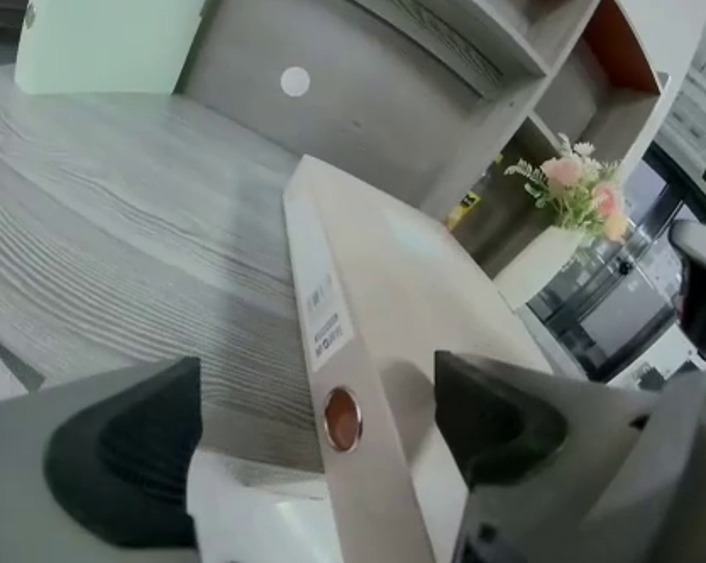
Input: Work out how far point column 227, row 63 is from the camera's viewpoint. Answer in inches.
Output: ~12 in.
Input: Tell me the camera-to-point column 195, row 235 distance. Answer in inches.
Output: ~6 in.
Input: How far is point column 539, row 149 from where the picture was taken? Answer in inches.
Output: ~14 in.
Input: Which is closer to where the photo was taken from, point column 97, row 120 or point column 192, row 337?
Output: Point column 192, row 337.
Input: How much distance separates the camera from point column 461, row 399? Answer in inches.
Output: ~3 in.
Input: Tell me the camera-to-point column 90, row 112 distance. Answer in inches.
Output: ~6 in.
